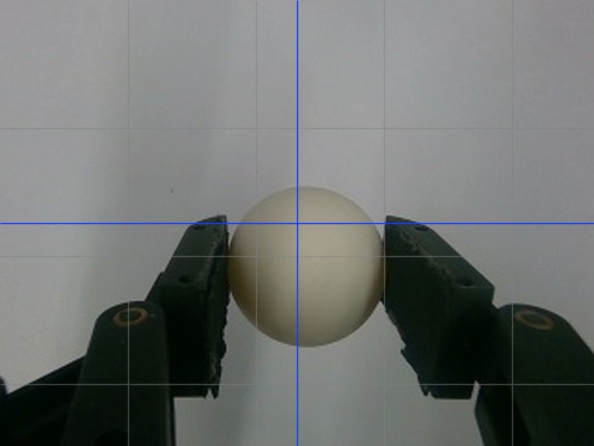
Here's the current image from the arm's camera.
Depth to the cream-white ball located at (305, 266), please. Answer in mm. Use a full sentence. In camera coordinates, the cream-white ball located at (305, 266) has a depth of 80mm.
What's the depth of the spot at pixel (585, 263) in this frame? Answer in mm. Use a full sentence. As far as I can tell, the spot at pixel (585, 263) is 222mm from the camera.
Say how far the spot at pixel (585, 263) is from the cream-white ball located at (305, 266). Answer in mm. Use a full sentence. The spot at pixel (585, 263) and the cream-white ball located at (305, 266) sit about 207mm from each other.
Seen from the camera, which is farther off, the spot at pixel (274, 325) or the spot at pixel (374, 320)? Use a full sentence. Of the spot at pixel (274, 325) and the spot at pixel (374, 320), the camera is farther from the spot at pixel (374, 320).
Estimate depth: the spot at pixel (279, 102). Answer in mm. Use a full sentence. The camera is separated from the spot at pixel (279, 102) by 236mm.
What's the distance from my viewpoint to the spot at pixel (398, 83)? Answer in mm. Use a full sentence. The camera's distance to the spot at pixel (398, 83) comes out to 232mm.
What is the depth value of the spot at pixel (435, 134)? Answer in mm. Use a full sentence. The estimated depth of the spot at pixel (435, 134) from the camera is 229mm.
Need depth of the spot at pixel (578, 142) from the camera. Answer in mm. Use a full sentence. As far as I can tell, the spot at pixel (578, 142) is 225mm from the camera.
